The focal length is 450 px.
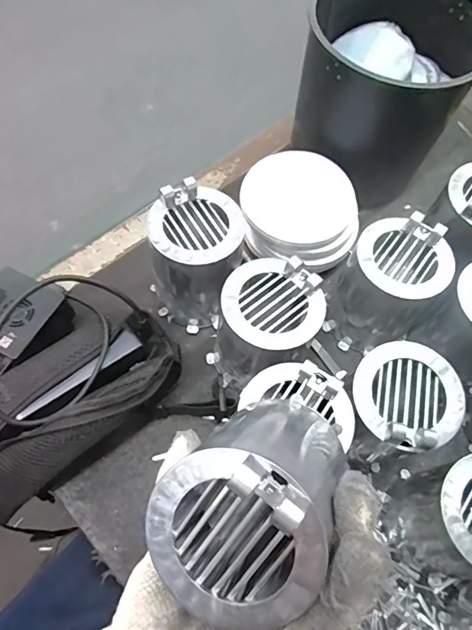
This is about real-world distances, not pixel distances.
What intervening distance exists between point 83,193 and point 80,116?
0.517 ft

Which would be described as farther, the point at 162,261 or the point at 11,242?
the point at 11,242

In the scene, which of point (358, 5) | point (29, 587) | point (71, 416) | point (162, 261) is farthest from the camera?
point (358, 5)

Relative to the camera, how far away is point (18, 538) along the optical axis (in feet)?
3.463

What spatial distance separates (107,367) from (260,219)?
22.5 cm

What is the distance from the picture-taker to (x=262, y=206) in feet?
1.634

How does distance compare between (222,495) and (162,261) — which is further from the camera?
(162,261)

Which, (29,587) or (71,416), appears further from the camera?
(29,587)

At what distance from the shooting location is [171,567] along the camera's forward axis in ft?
0.700

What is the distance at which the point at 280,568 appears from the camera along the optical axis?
19.9 cm

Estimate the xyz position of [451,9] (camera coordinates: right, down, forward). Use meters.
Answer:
(0.229, -0.321, 0.511)

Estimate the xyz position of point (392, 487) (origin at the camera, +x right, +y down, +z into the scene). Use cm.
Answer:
(15.1, 16.6, 42.6)

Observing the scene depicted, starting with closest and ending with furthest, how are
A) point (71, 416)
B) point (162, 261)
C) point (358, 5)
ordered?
point (71, 416)
point (162, 261)
point (358, 5)

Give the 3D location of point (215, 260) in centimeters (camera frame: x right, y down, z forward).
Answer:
(-1.8, -4.6, 39.7)

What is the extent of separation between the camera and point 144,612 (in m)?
0.225

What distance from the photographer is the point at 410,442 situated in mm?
337

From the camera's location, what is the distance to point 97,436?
35.2 cm

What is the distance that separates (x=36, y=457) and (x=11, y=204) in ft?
1.139

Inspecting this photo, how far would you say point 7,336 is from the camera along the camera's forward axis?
1.330 feet

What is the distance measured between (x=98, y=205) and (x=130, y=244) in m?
0.070

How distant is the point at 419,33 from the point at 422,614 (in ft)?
1.934

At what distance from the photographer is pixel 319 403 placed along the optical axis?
0.348 metres

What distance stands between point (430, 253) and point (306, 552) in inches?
12.41
